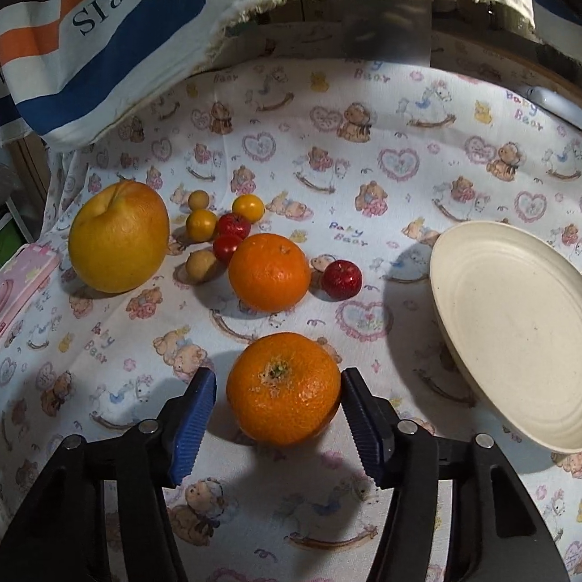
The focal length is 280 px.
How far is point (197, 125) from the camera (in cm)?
24.2
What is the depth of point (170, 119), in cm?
24.5
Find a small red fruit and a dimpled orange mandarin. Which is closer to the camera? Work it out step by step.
Small red fruit: pixel (340, 277), depth ≈ 16.7 cm
Dimpled orange mandarin: pixel (283, 384), depth ≈ 10.1 cm
Comparison: 10.1 < 16.7
Closer to the camera: dimpled orange mandarin
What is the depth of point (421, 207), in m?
0.21
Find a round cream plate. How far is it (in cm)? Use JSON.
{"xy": [485, 276], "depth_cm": 16.6}
